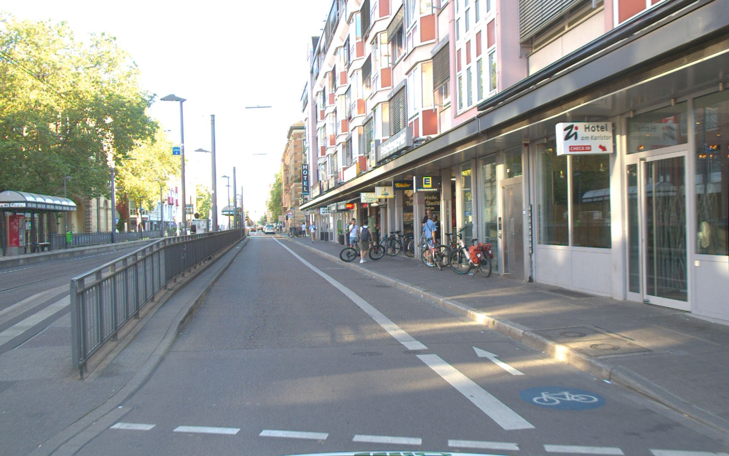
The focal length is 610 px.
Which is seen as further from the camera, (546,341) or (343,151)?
(343,151)

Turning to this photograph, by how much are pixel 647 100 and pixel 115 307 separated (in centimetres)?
810

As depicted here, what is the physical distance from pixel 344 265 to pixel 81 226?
61.5 meters

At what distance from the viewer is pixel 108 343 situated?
23.7 ft

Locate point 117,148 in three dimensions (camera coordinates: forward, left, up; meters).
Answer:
(61.69, 25.43, 7.25)

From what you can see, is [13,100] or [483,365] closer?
[483,365]

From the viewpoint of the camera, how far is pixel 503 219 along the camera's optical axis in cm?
1468

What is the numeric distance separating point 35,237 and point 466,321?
1274 inches

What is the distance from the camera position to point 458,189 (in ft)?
60.5

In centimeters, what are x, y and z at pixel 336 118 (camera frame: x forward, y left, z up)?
(4230, 231, 694)

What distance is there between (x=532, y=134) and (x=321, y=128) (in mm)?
41813

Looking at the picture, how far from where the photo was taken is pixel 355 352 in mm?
7722

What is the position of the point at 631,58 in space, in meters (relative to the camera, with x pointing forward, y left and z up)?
(7.98, -3.39, 2.06)

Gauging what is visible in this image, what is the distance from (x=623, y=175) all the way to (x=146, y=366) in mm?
7813

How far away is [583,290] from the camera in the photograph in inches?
456

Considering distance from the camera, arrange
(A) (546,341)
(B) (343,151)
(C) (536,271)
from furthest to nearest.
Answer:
1. (B) (343,151)
2. (C) (536,271)
3. (A) (546,341)

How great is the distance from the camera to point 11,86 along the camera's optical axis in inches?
1996

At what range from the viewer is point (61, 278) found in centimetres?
2085

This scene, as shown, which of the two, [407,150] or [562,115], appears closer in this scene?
[562,115]

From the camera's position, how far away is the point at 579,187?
44.7 feet

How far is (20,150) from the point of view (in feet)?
159

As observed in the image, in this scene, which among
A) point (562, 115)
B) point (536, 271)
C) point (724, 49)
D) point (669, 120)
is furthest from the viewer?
point (536, 271)

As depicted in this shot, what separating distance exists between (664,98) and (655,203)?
1.55 m
